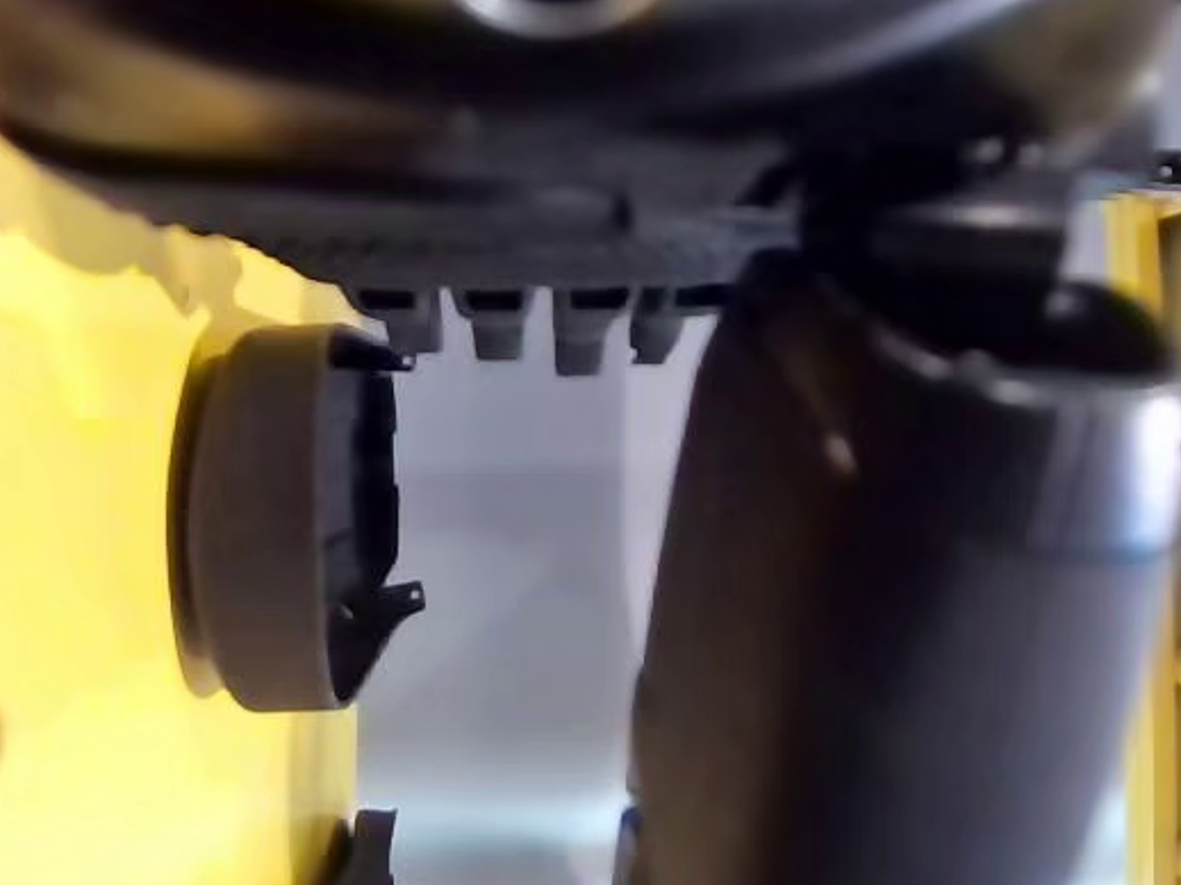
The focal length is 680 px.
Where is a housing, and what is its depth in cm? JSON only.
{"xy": [278, 522], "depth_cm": 20.2}
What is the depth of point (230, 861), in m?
0.251
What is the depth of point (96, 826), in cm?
16.5
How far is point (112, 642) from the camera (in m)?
0.173
